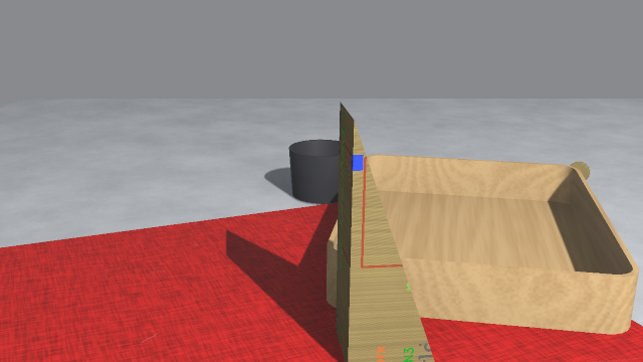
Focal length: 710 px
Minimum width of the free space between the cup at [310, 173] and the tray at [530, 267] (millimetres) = 8
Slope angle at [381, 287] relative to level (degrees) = 90
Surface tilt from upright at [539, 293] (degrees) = 0
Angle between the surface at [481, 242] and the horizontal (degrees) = 0
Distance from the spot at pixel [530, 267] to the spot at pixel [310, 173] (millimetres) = 232
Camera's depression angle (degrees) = 18
